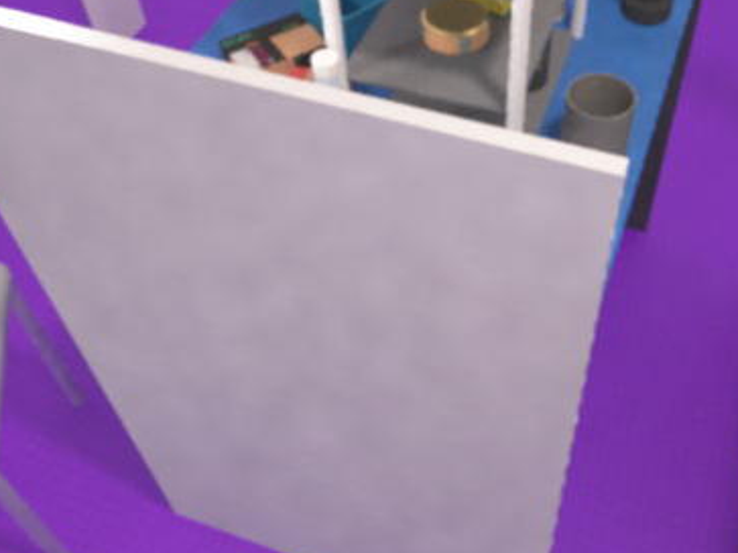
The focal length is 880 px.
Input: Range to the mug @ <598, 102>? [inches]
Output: 45.9
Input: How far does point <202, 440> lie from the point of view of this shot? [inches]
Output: 58.5
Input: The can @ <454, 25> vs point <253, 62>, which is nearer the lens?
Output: can @ <454, 25>
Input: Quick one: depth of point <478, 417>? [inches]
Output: 41.9
